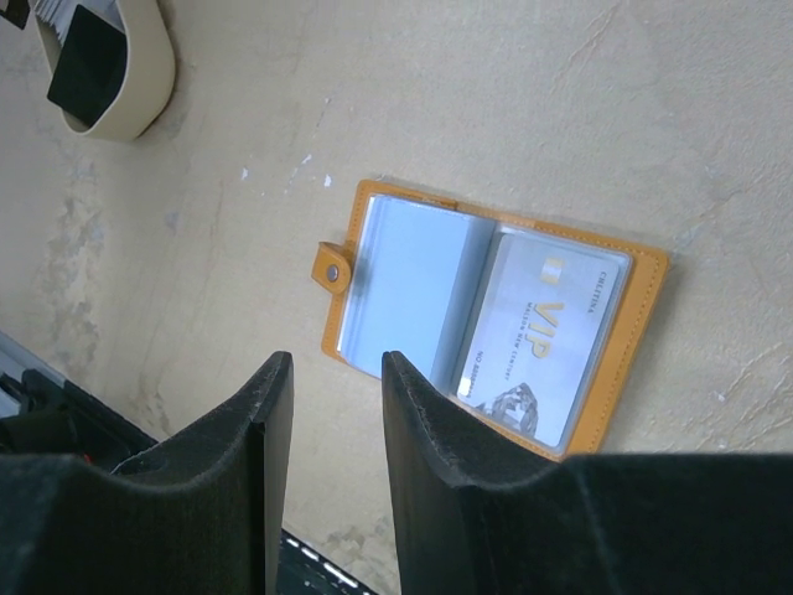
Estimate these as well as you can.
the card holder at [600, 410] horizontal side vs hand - right
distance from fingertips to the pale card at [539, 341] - 12.8 cm
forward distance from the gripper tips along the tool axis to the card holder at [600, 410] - 2.5 cm
